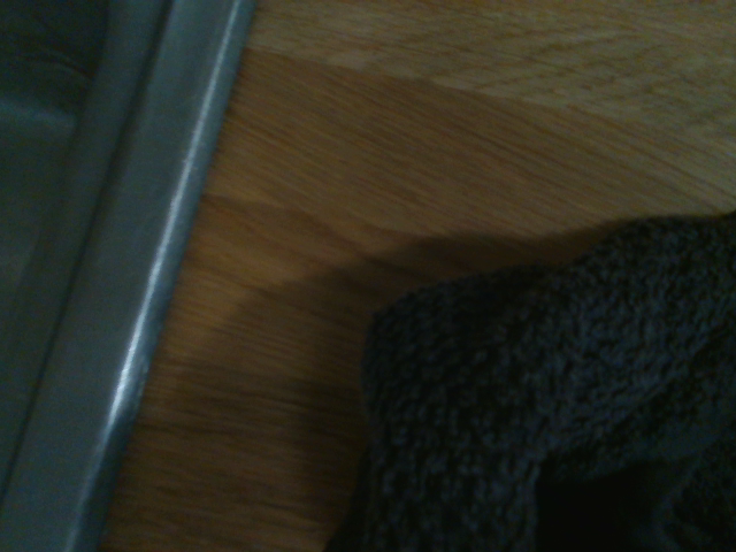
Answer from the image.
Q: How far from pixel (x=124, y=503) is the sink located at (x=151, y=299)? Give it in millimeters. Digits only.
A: 54
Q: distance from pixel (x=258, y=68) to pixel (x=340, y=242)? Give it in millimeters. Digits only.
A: 60
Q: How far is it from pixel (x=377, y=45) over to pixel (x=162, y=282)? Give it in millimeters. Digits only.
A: 97
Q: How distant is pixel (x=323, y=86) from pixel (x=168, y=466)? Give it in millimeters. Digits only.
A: 119
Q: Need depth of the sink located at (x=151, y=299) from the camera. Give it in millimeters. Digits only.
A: 193
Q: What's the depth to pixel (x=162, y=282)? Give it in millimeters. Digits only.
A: 195
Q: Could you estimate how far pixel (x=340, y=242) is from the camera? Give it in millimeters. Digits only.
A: 204
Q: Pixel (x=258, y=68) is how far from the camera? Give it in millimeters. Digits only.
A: 213
